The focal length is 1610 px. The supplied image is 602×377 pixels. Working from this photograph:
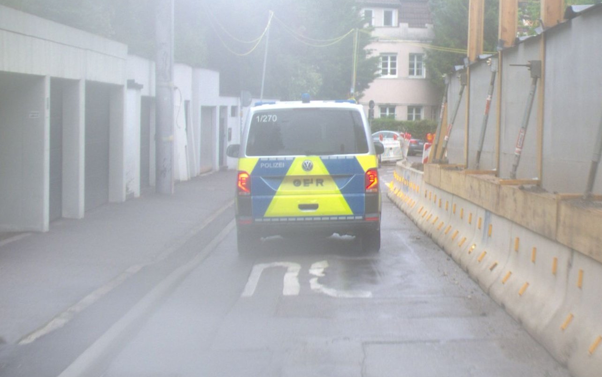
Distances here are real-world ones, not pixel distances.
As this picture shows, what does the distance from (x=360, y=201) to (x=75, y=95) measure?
809cm

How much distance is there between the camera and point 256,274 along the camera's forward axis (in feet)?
54.9

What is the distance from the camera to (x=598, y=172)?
44.0 ft

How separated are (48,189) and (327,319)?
10901 millimetres

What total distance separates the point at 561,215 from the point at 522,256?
2.24 metres

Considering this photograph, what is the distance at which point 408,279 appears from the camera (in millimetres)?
15878

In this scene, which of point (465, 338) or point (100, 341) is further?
point (465, 338)

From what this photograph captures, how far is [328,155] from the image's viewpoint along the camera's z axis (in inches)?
765

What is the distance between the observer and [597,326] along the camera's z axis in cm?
1022

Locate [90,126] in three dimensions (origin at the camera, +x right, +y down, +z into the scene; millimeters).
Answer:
(-3413, -1005, 26188)

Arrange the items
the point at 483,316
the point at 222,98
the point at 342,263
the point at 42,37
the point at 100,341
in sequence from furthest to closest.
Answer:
the point at 222,98 → the point at 42,37 → the point at 342,263 → the point at 483,316 → the point at 100,341

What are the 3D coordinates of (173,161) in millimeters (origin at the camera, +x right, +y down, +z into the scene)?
(-2978, -643, 37713)

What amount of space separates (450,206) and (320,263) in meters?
7.09

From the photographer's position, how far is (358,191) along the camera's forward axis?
853 inches

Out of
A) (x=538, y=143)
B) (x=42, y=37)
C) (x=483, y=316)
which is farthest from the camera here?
(x=42, y=37)

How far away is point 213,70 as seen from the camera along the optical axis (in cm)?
5169

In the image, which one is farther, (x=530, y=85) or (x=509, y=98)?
(x=509, y=98)

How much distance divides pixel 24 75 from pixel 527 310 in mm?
11653

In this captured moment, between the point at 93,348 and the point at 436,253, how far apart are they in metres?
9.25

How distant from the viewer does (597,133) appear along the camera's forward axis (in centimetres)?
1349

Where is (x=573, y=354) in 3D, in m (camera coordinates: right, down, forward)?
(1.78, 1.08, 10.52)

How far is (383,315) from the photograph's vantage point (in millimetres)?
13223

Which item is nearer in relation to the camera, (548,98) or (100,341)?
(100,341)
